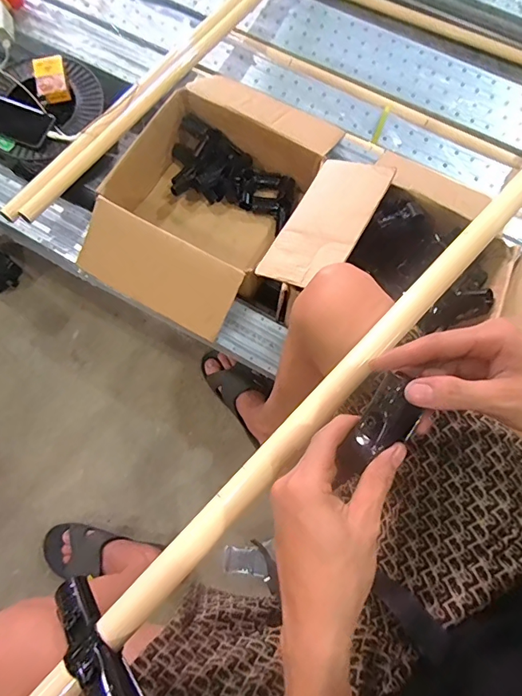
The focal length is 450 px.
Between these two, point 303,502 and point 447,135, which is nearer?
point 303,502

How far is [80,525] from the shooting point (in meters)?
0.844

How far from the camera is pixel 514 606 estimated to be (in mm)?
380

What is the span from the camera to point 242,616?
46.5 cm

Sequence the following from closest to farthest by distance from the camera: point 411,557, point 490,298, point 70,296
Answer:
point 411,557 → point 490,298 → point 70,296

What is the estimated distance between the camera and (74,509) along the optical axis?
84.9 cm

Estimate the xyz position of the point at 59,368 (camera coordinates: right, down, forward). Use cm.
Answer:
(-41.2, 4.2, 92.3)

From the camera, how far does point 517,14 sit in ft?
3.490

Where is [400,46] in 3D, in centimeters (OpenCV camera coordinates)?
(32.1, -69.2, 103.5)

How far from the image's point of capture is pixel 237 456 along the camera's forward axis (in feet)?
2.898

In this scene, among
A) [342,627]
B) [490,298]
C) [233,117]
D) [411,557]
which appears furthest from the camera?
[233,117]

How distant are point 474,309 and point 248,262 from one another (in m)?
0.424

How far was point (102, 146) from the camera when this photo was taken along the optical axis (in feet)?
2.769

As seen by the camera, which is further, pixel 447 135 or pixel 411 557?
pixel 447 135

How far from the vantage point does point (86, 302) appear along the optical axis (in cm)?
95.3

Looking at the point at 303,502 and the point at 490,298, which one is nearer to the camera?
the point at 303,502

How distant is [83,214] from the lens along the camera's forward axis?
87.3cm

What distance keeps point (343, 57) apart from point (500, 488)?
0.999 m

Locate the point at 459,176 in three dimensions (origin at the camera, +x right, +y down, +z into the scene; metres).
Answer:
(0.424, -0.365, 0.960)

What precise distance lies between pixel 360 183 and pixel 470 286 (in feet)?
0.887

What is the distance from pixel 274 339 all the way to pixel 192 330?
14.5 cm

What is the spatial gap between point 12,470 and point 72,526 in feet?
0.510

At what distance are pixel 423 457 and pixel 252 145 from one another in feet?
2.283
